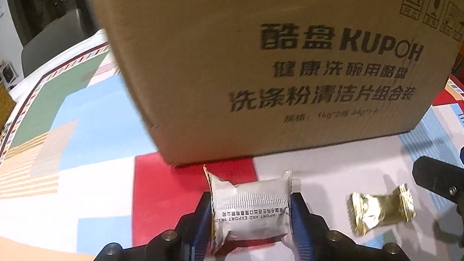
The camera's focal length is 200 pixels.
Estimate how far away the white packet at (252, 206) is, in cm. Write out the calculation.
Physical size ≈ 4.1 cm
Opposite edges: (212, 210), (290, 203)
Size in pixels = sqrt((290 - 212)^2 + (210 - 203)^2) = 78 px
Distance from the camera = focal length * physical size / size in pixels = 200 * 4.1 / 78 = 10.5 cm
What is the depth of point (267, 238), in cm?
10.9
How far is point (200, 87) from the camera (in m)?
0.09
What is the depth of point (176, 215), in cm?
12.6
